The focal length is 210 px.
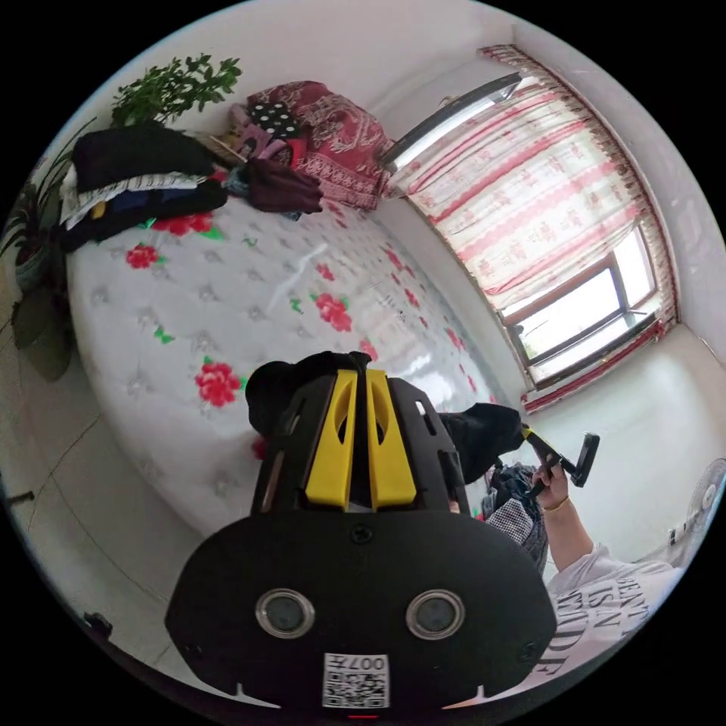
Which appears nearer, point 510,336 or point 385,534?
point 385,534

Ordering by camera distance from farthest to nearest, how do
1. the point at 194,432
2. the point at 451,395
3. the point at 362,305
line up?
the point at 451,395
the point at 362,305
the point at 194,432

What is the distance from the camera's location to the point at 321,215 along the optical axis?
2.969 ft

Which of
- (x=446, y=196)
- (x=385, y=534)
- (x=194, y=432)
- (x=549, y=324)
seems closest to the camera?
(x=385, y=534)

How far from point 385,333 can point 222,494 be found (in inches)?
27.41

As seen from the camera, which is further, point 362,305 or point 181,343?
point 362,305

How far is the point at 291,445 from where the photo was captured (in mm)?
74

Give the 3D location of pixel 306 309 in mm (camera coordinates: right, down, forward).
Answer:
(-158, -155, 540)

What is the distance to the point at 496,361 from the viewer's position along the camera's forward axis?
1858 millimetres

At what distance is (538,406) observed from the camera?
175.7cm

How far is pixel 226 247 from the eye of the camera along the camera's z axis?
417 millimetres

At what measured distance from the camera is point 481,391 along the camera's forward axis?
4.967 feet

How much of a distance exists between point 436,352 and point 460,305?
35.09 inches

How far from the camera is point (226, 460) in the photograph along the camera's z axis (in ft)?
0.845

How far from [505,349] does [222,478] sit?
7.129ft

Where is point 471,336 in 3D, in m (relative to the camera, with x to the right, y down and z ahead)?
(0.982, -0.298, 1.828)

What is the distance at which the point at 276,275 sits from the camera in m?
0.510

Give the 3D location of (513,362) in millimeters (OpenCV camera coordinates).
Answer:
(1441, -53, 1780)

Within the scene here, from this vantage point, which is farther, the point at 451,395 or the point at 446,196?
the point at 446,196

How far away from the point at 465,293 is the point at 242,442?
1.884 metres

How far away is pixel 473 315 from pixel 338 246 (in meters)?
1.387

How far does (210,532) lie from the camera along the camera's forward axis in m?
0.196

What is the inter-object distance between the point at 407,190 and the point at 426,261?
2.038ft
